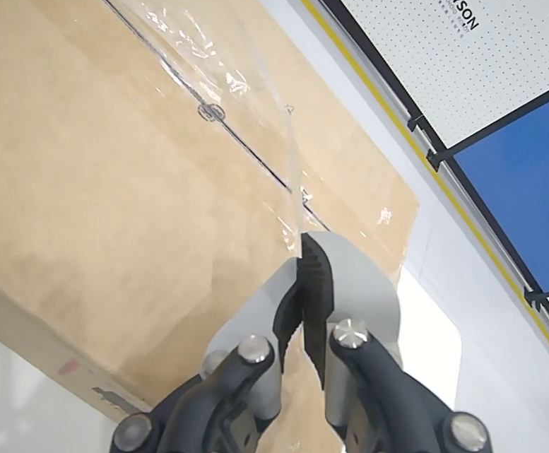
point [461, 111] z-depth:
2.08 m.
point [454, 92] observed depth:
2.03 m.
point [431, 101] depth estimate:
2.14 m.
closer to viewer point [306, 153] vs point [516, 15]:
Point [306, 153].
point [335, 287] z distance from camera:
0.10 m.
